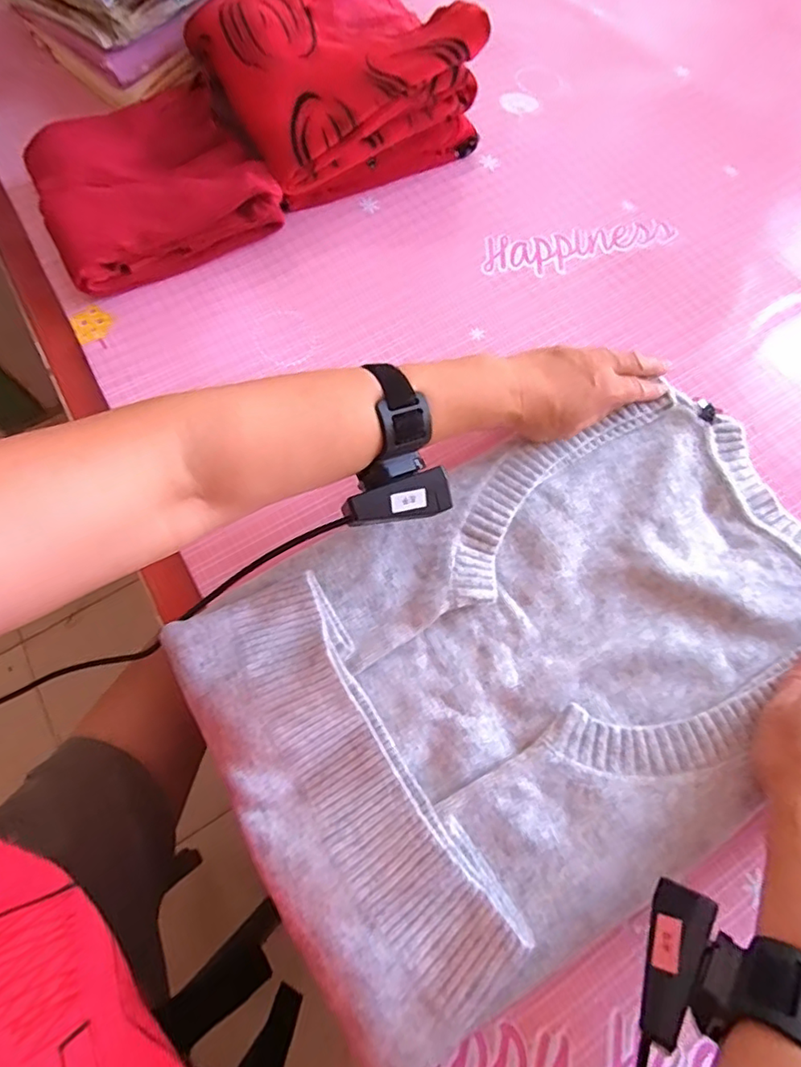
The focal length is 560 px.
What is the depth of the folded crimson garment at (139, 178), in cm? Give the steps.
Edge pixels: (47, 230), (260, 161)
Physical span: about 22.2 cm
Span in the image = sqrt((260 - 47)^2 + (230 - 161)^2) = 224 px
Depth = focal length * physical span / span in the image = 560 * 22.2 / 224 = 55.5 cm
